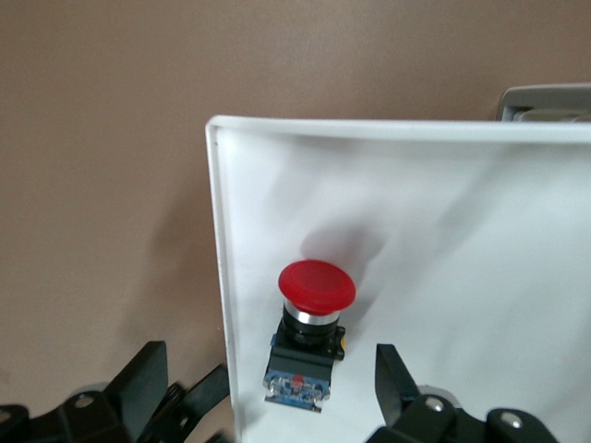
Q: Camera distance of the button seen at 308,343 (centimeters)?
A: 17.9 cm
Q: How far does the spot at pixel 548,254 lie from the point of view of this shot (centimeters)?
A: 17.0 cm
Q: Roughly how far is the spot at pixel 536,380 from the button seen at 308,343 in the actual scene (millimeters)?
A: 137 mm
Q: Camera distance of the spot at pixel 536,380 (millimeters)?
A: 203 mm
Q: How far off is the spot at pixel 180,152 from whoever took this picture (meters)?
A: 0.328 m
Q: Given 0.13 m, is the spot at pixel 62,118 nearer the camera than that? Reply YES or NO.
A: NO
